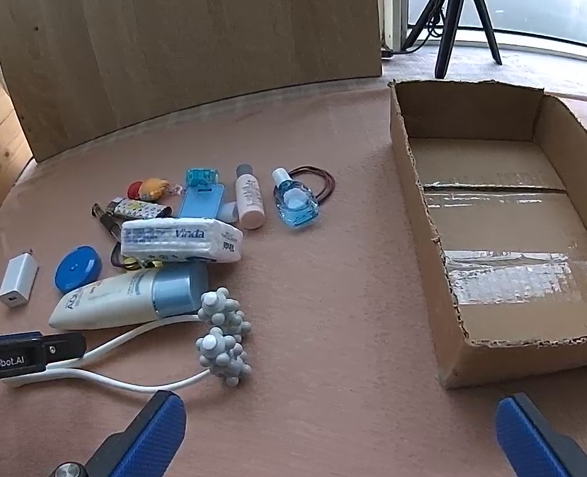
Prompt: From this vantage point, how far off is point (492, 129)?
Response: Roughly 12.6 inches from the viewpoint.

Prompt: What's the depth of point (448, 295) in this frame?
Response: Somewhere near 6.4 inches.

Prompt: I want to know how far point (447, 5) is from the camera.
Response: Close to 15.8 inches.

